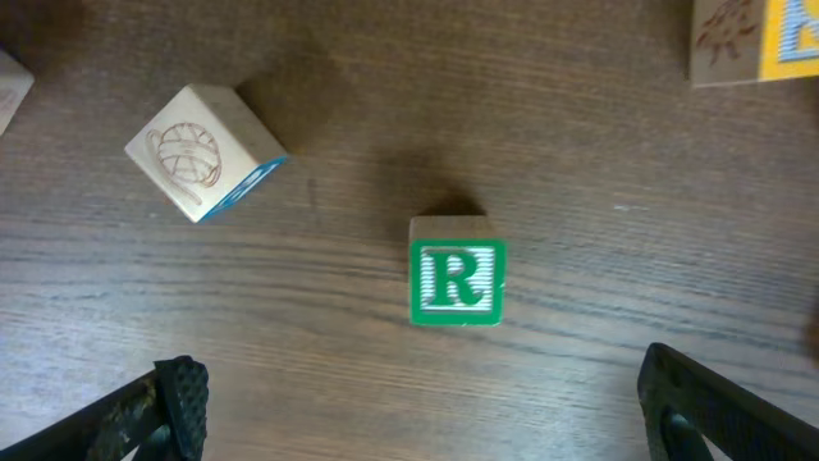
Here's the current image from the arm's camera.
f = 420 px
**If a tool sweeps the plain-faced cube at pixel <23, 81> leftward in the camera image, does the plain-faced cube at pixel <23, 81> get closer to the wooden cube at pixel <206, 149>?
(1) yes
(2) no**
2

**Numbering them 1 and 2 from the right in this photo, which gets number 1, the plain-faced cube at pixel <23, 81> or the wooden cube at pixel <206, 149>?
(1) the wooden cube
(2) the plain-faced cube**
1

